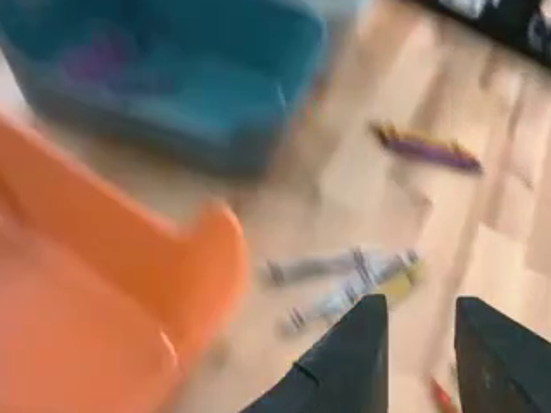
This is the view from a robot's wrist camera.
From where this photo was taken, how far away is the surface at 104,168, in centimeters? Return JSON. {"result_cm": 41.0}
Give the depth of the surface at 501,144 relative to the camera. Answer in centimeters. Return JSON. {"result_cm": 50.7}
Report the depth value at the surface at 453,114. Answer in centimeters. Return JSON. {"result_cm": 52.0}
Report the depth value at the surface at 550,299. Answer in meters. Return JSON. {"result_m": 0.399}
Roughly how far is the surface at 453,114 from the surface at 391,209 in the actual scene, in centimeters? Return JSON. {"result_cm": 15.0}
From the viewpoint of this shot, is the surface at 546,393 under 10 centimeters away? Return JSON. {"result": true}
